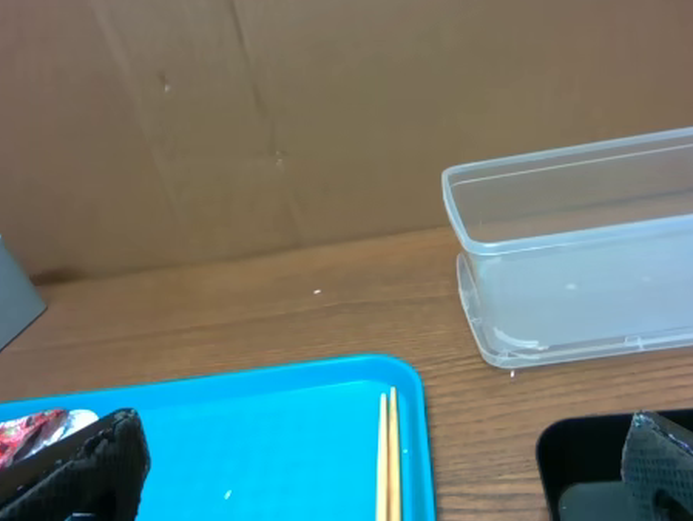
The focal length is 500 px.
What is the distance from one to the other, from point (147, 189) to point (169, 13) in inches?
8.11

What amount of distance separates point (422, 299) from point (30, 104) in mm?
492

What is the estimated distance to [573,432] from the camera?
256mm

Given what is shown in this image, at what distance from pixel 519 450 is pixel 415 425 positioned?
65 mm

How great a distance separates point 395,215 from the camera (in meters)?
0.62

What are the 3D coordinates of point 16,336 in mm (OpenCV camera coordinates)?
(-369, 85, 588)

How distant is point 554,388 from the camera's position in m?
0.34

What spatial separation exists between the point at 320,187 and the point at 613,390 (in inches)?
15.45

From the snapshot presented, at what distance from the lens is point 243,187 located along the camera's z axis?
0.61 meters

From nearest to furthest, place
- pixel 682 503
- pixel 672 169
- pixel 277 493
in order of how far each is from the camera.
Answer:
pixel 682 503
pixel 277 493
pixel 672 169

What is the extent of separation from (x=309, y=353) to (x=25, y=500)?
37.9cm

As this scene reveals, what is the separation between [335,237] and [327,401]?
29.3 cm

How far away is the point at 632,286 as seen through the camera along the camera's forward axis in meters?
0.34

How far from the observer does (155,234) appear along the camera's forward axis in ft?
2.16

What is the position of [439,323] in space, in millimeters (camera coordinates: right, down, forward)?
(82, 56, 438)

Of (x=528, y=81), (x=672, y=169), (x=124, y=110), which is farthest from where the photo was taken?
(x=124, y=110)

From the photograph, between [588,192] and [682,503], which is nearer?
[682,503]

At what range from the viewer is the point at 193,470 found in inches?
13.59

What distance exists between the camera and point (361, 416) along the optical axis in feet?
1.16

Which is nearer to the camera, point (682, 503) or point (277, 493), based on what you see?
point (682, 503)

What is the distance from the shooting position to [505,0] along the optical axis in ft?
1.61

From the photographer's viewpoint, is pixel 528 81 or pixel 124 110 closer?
pixel 528 81

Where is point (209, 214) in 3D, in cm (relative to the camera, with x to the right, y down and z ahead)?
(-16.9, -5.8, 63.7)
